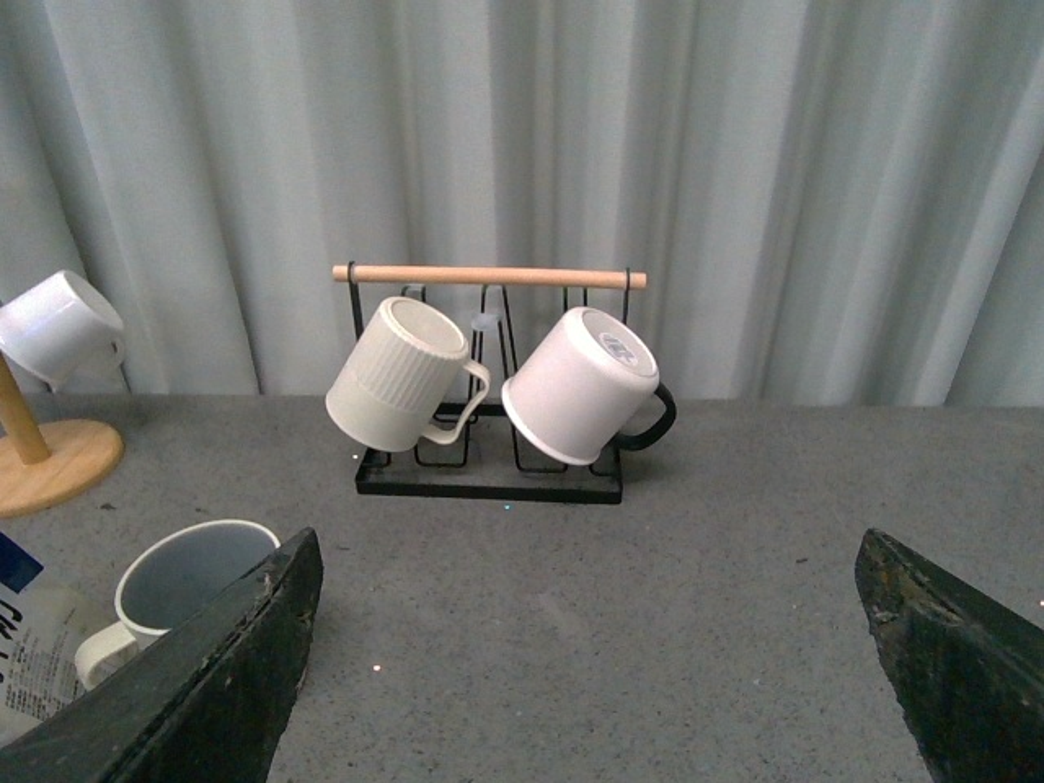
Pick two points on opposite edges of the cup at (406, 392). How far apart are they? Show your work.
Physical size ≈ 11.6 cm
Edge pixels: (372, 448), (451, 320)
Apparent size = √((451 - 372)² + (448 - 320)²) = 150 px
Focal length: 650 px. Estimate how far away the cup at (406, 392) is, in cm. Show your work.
Depth = focal length · physical size / apparent size = 650 · 11.6 / 150 = 50.3 cm
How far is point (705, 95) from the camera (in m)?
0.576
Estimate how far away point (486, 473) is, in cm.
57.1
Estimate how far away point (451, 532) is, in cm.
51.4
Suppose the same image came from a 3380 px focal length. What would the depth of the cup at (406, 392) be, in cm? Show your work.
Depth = focal length · physical size / apparent size = 3380 · 11.6 / 150 = 261.4 cm
